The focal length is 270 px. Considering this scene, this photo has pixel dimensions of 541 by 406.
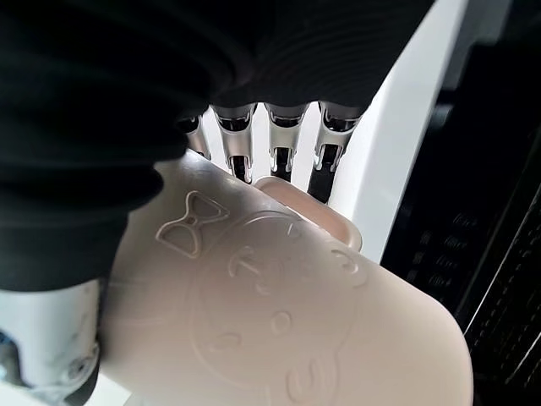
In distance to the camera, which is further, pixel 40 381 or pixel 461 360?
pixel 461 360

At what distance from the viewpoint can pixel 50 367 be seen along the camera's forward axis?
0.209 ft

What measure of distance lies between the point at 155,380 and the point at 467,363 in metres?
0.096

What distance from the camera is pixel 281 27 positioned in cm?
5.6

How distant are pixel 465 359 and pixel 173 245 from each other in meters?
0.100

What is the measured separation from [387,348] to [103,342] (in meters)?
0.083

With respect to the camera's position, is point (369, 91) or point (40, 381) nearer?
point (40, 381)

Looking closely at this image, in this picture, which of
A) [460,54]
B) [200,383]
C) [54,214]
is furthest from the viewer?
[460,54]

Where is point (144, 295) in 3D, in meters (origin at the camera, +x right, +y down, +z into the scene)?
(-0.033, 0.023, 0.078)

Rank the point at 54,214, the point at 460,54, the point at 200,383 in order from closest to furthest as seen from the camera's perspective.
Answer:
the point at 54,214 < the point at 200,383 < the point at 460,54

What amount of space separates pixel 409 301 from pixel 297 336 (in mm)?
42

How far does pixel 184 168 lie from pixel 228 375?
0.066 metres

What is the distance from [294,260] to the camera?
3.47 inches

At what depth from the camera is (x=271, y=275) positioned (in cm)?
8.4

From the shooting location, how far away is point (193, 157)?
9.7 centimetres

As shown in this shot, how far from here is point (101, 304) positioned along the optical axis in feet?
0.247

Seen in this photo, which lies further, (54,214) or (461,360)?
(461,360)

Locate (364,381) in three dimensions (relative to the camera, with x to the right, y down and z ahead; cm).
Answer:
(3.0, 4.7, 7.6)

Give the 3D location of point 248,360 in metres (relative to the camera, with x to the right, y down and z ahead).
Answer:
(-0.003, 0.040, 0.074)

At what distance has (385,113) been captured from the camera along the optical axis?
214 mm

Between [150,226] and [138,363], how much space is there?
3.9 centimetres

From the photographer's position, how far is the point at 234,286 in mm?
81

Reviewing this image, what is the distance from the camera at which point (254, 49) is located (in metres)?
0.060
